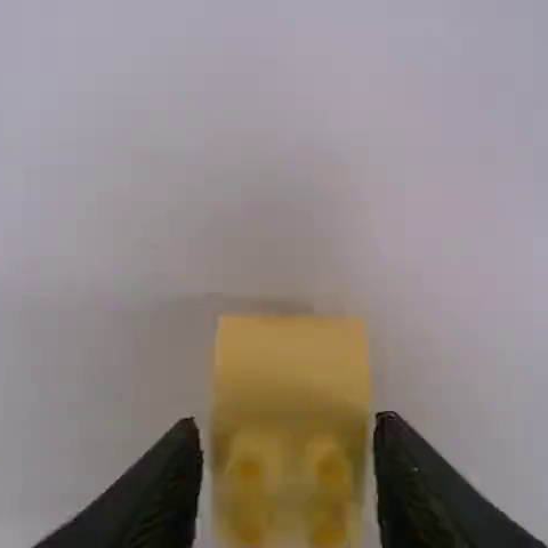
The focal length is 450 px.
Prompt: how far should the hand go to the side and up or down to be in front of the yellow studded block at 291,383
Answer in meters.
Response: 0.000 metres right and 0.020 metres up.

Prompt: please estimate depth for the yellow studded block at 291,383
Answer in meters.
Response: Roughly 0.081 metres.

